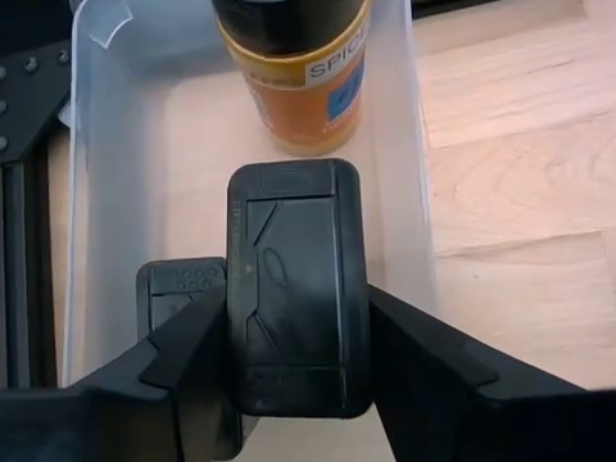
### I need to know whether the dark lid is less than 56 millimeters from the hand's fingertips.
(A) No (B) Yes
(A)

